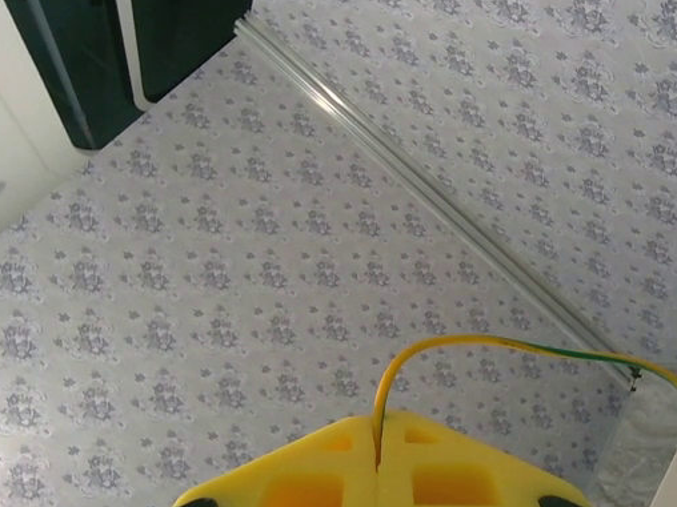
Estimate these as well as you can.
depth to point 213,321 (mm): 780
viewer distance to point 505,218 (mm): 866
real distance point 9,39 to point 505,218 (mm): 2245
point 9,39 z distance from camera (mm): 2179
